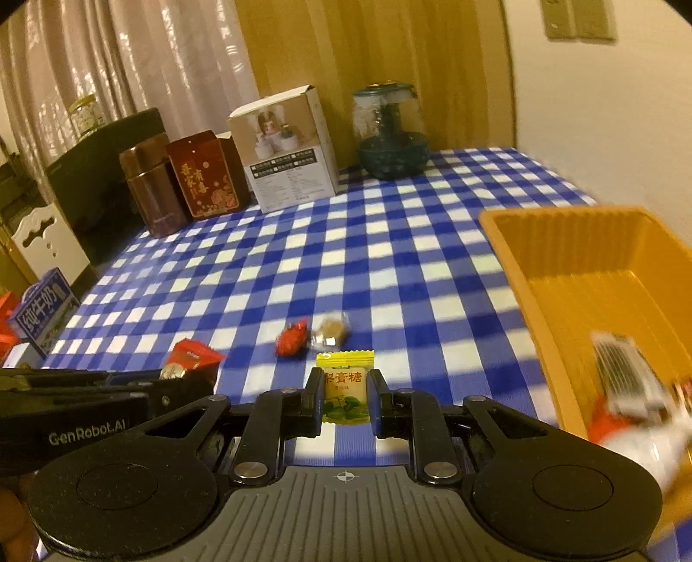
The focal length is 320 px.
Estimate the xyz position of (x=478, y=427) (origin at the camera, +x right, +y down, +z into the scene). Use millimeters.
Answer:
(34, 32, 73)

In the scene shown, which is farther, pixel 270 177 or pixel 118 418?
pixel 270 177

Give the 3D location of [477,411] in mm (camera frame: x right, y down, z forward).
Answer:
(36, 30, 79)

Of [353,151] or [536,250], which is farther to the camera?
[353,151]

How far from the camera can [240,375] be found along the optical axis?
265mm

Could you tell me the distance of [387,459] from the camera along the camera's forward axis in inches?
7.22

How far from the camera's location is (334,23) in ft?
1.391

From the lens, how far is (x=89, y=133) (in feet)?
2.037

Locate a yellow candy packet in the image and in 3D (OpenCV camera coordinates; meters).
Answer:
[346, 389], at (0.001, 0.039, 0.135)

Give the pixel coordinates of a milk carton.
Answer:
(41, 316)

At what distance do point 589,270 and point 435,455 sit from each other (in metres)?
0.303

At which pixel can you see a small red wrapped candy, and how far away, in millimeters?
[292, 340], 261 millimeters

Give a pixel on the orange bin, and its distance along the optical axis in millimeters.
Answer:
(606, 277), 247 millimeters

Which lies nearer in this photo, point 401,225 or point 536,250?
point 536,250

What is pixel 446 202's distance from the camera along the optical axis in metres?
0.422

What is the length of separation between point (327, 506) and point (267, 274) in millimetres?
348

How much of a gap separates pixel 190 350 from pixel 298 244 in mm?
261

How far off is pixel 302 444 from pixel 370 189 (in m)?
0.413

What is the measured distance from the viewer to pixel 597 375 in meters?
0.181

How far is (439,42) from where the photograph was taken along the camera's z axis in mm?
443

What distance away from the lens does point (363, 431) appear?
0.666 feet

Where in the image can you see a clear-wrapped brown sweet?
(329,333)
